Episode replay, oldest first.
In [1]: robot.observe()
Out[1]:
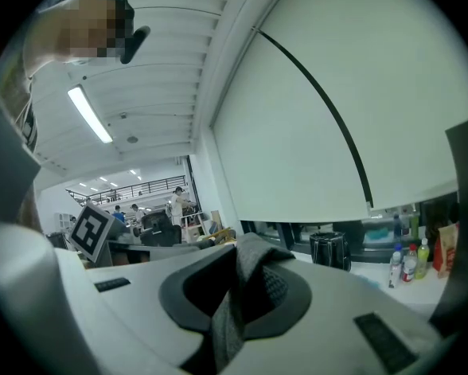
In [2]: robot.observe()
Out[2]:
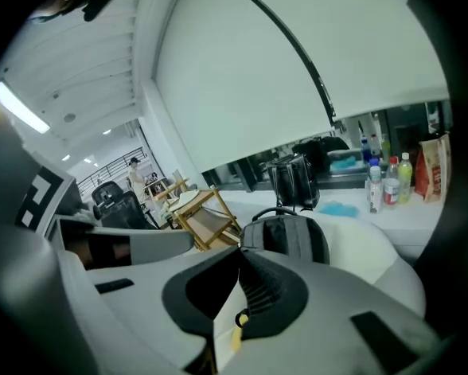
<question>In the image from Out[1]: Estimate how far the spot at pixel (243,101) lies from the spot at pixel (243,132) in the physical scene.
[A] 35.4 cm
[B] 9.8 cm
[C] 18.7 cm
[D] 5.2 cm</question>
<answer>A</answer>
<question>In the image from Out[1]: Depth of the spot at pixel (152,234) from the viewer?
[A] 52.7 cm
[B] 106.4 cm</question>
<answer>B</answer>
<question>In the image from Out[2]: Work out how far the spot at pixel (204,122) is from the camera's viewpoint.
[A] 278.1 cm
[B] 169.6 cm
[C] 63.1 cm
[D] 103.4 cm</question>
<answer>D</answer>
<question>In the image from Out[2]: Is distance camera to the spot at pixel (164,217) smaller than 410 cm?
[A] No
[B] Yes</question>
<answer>B</answer>
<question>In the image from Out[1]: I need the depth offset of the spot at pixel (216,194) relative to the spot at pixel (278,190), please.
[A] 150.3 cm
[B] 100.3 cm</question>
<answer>B</answer>
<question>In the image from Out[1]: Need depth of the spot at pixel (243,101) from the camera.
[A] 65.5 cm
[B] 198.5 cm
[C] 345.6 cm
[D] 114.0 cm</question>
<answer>D</answer>
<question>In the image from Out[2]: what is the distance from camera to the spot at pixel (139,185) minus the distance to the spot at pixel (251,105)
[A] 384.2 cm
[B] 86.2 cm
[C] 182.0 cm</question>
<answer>C</answer>
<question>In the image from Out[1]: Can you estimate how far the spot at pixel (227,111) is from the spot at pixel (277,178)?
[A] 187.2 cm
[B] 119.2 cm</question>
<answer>B</answer>
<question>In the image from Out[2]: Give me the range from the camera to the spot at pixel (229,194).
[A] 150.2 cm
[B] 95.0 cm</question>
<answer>A</answer>
